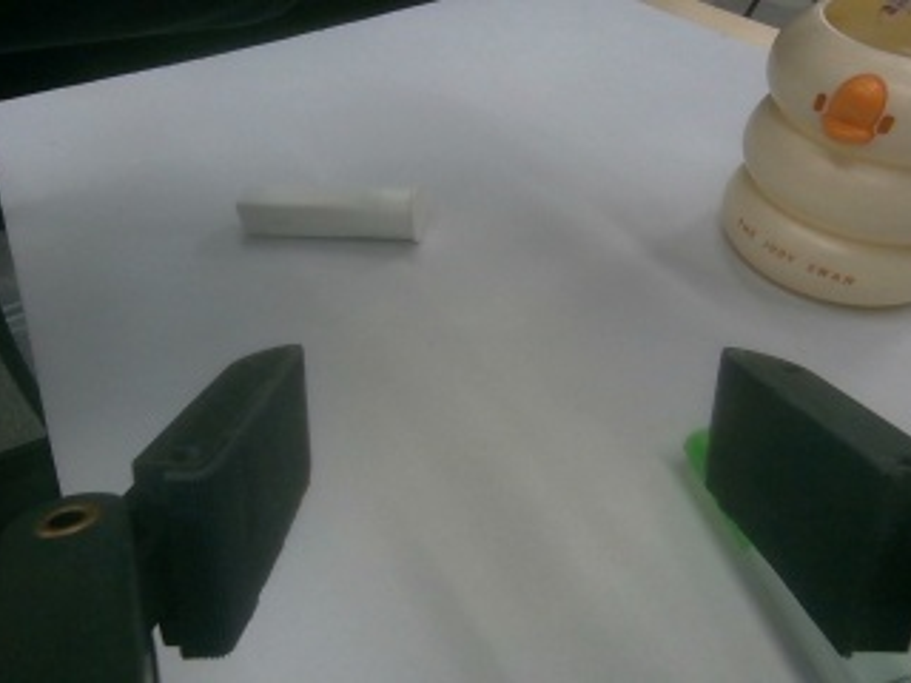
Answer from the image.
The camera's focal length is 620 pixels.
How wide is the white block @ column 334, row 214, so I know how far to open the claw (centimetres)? roughly 2.3 cm
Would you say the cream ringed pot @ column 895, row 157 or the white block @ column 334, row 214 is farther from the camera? The white block is more distant.
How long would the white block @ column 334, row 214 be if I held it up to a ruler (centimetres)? My estimate is 9.2 cm.
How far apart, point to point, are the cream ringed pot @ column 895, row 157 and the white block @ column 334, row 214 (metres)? Somewhere around 0.224 m.
